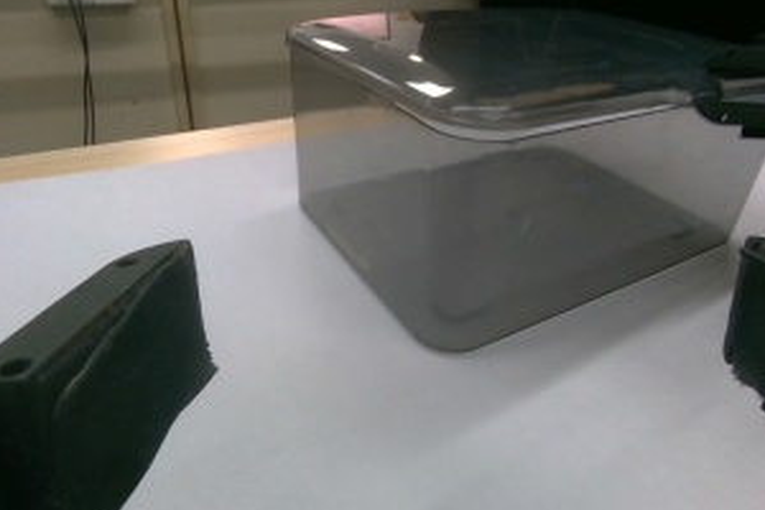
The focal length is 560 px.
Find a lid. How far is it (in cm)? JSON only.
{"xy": [501, 75], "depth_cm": 22.9}
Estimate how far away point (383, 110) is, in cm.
21.8
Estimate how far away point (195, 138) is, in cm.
46.7
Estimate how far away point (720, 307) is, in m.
0.279
